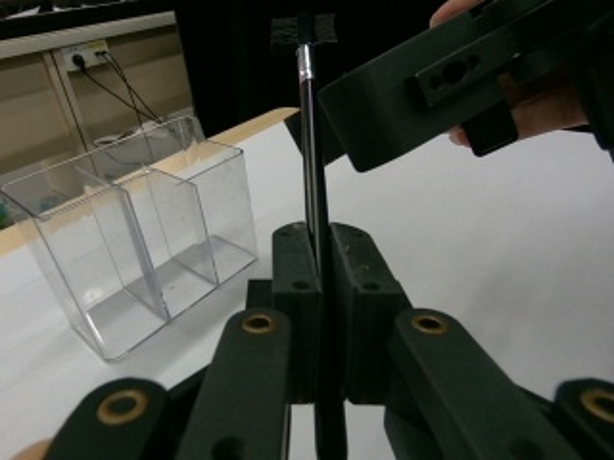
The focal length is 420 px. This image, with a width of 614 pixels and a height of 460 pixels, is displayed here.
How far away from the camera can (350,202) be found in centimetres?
37.6

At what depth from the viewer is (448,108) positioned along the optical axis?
0.337ft

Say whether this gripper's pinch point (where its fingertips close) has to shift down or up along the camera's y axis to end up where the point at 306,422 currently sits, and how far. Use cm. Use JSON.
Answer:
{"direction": "down", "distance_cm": 8.5}

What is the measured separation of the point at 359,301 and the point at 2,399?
24.0 cm

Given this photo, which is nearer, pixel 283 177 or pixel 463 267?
pixel 463 267

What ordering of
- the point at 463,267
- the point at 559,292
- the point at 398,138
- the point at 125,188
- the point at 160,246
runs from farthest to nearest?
the point at 463,267 > the point at 559,292 > the point at 160,246 > the point at 125,188 > the point at 398,138

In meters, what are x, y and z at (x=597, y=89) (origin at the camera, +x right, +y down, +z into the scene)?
(0.088, -0.043, 0.131)

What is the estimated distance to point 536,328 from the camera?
24.0 centimetres

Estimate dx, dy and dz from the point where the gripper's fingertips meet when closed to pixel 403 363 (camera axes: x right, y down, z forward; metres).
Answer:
(0.012, 0.013, -0.048)

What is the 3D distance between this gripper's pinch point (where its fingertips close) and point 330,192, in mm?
282

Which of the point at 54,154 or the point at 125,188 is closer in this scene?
the point at 125,188

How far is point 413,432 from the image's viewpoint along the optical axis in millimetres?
70

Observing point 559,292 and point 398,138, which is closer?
point 398,138

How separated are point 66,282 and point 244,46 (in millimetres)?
1250

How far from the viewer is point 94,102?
1.51 meters

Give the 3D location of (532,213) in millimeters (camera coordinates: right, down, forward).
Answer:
(178, -13, 339)

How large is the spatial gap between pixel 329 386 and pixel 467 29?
0.09m

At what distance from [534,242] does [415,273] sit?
94mm

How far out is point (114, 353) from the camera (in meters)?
0.23

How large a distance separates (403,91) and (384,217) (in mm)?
253

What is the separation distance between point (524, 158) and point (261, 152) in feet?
0.91

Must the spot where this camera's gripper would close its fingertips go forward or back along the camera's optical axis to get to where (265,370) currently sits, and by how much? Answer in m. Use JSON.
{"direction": "back", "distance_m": 0.056}

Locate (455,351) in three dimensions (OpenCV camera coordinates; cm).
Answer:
(2.2, 1.8, 6.3)

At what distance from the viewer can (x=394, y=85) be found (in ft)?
0.33

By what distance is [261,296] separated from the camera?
0.08 meters

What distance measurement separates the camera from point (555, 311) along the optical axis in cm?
25.1

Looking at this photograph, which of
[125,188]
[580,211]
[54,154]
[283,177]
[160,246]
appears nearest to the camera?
[125,188]
